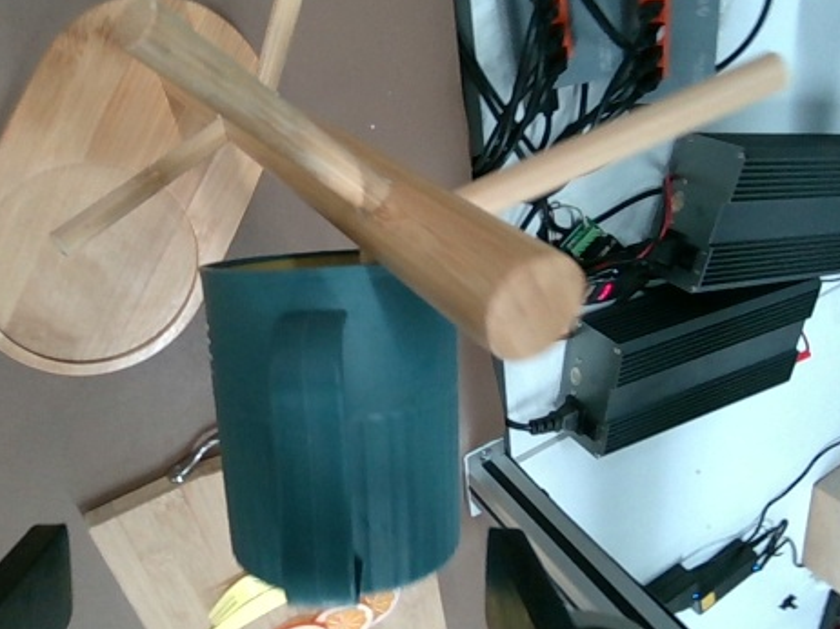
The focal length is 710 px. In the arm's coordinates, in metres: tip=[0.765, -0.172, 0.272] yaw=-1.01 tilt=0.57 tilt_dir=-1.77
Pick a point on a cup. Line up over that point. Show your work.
Cup: pixel (335, 440)
Where the gripper would land: (89, 213)
Error right in the image ≈ 0.027 m
Error up in the image ≈ 0.011 m (measured parallel to the ground, though from here the point appears below the landing spot)
Image right, in the arm's axes = (cos(yaw), sin(yaw)) = (cos(-1.01), sin(-1.01)) = (0.532, -0.847)
Image up, in the arm's axes = (-sin(yaw), cos(yaw)) = (0.847, 0.532)
Move = error right × image right + error up × image up = 0.027 × (0.532, -0.847) + 0.011 × (0.847, 0.532) = (0.024, -0.017) m
New position = tip + move = (0.765, -0.172) + (0.024, -0.017) = (0.789, -0.189) m
Length of the move = √(0.024² + (-0.017)²) = 0.029 m
Lined up to begin with (within 0.02 m)? 0.029 ≥ 0.02, so no
